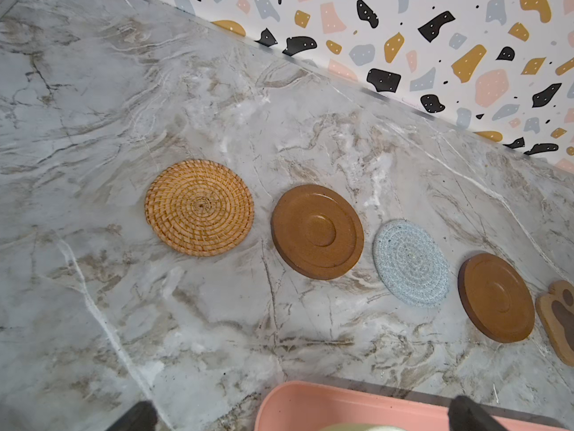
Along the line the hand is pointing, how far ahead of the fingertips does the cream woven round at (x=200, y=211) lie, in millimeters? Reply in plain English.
The fingertips would draw level with the cream woven round at (x=200, y=211) after a forward move of 231 mm.
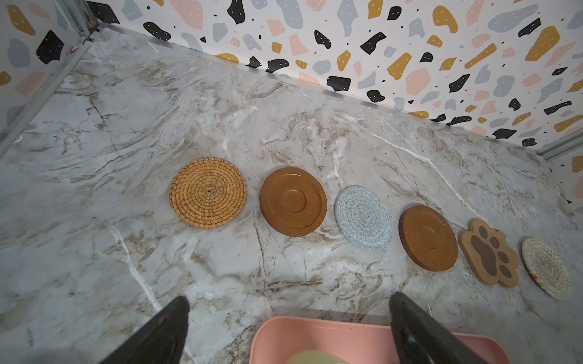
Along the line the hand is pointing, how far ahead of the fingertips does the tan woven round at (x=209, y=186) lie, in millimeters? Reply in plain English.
The fingertips would draw level with the tan woven round at (x=209, y=186) after a forward move of 217 mm.
